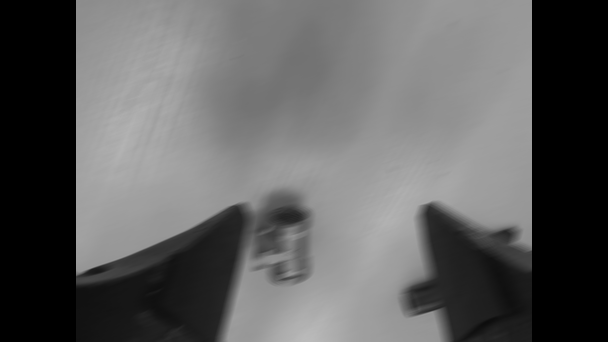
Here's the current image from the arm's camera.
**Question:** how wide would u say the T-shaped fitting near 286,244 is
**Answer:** 1.3 in

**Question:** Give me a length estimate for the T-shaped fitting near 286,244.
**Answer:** 2.0 in

